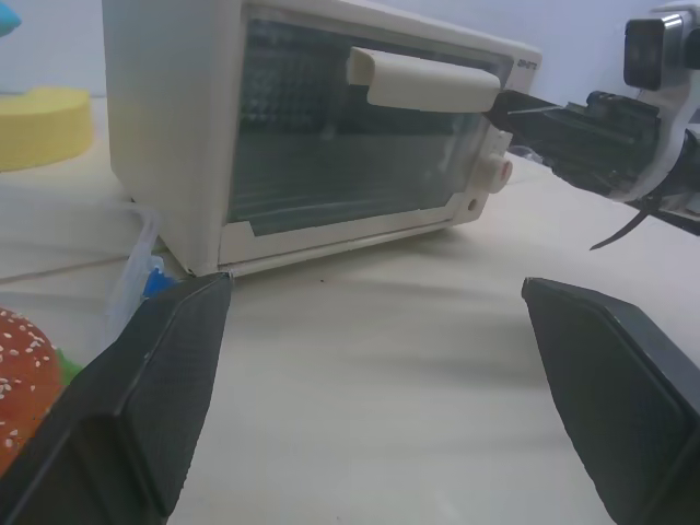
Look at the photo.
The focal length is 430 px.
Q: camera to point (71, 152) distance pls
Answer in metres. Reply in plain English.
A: 0.404 m or so.
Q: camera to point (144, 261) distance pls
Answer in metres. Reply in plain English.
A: 0.258 m or so.
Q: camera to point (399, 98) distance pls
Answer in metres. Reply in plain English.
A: 0.244 m or so.
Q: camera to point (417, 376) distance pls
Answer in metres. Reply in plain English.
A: 0.251 m or so.
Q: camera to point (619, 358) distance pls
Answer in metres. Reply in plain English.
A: 0.069 m or so.
